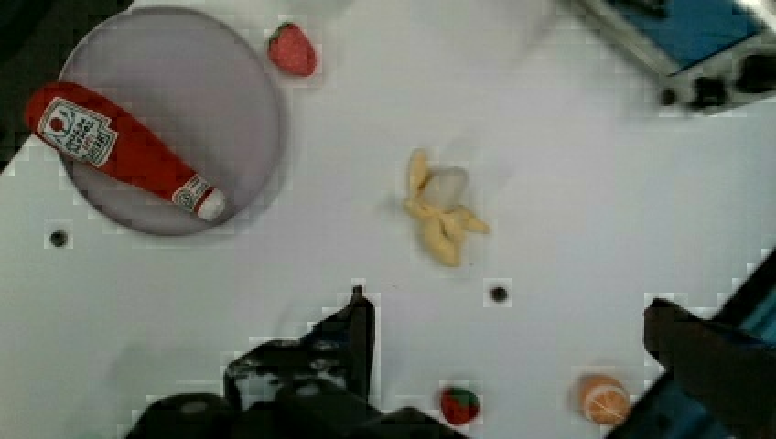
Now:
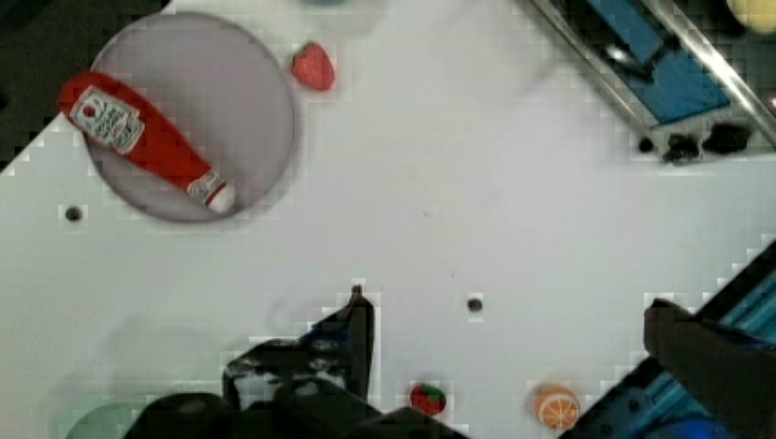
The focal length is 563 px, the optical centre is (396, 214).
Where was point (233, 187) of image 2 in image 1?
[221, 191]
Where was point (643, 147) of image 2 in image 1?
[664, 100]
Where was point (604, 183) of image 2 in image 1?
[626, 145]
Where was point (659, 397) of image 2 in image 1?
hidden
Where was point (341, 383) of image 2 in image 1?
on the gripper
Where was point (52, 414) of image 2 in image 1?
out of view
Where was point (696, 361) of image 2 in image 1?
on the gripper
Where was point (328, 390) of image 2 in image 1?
on the gripper
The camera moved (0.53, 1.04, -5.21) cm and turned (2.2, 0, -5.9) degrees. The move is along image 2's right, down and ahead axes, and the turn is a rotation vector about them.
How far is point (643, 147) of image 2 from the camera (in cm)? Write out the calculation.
In image 1: (664, 100)
Lens distortion: small
Corrected for the turn = (664, 100) rotated by (-2.2, 0, 5.9) degrees = (672, 150)
Disparity in x = 672 - 643 = 29 px
Pixels from centre = 672 - 396 = 276 px
Depth = (focal length × move right - pixels from centre × move ahead) / disparity = (563 × 0.53 - 276 × (-5.21)) / 29 = (298.39 - (-1437.96)) / 29 = 1736.35 / 29 = 59.9 cm
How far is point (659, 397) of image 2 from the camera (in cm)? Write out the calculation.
In image 1: hidden, so can't triangulate
Depth by eye ≈ 58.7 cm
